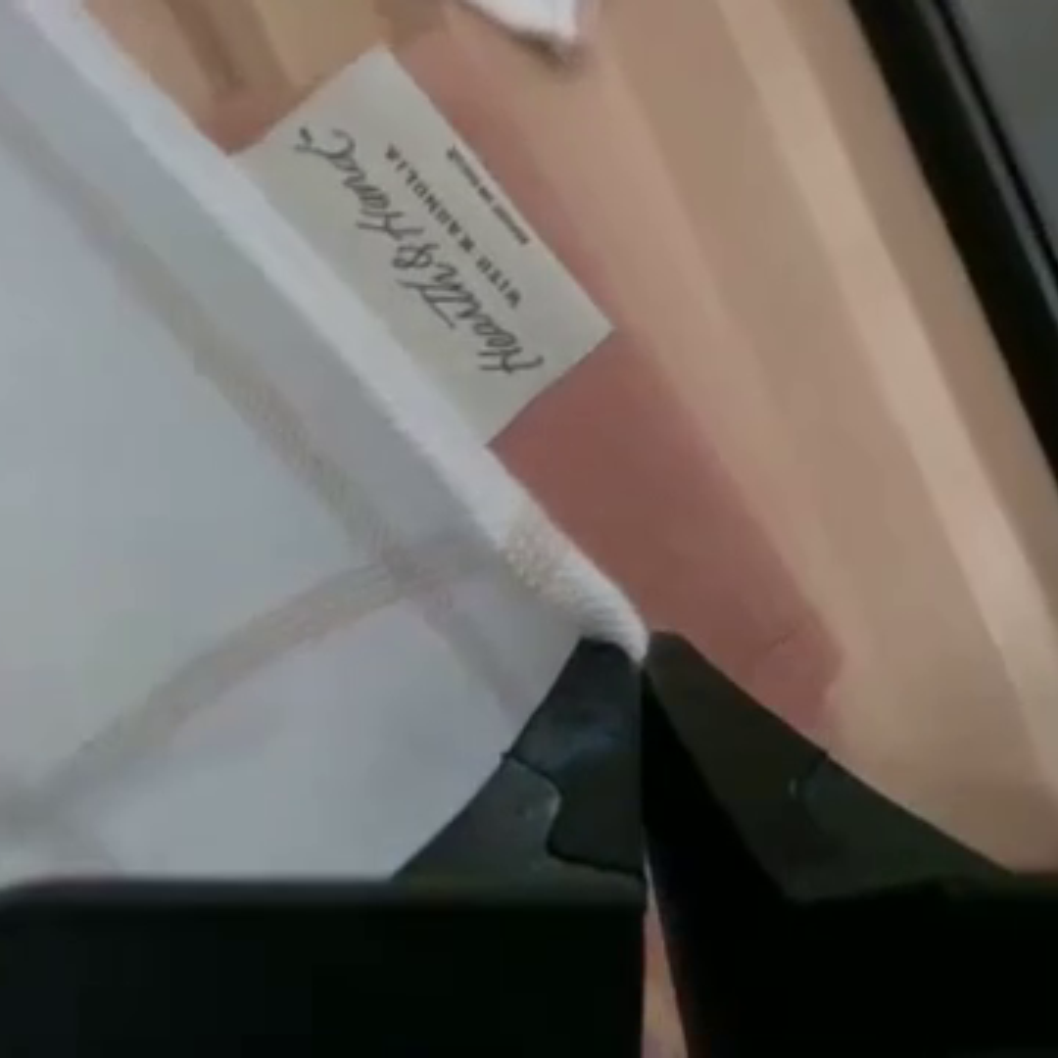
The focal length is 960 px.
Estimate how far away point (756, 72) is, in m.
0.244
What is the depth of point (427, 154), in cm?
19.3
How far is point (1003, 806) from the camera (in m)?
0.233
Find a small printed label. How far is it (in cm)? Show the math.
Pixel: (436, 251)
Edges: (306, 98), (545, 388)
Apparent span = √((545 - 306)² + (388 - 98)²) = 376 px
Actual span ≈ 7.5 cm
Distance from the camera = focal length × actual span / apparent span = 960 × 7.5 / 376 = 19.1 cm
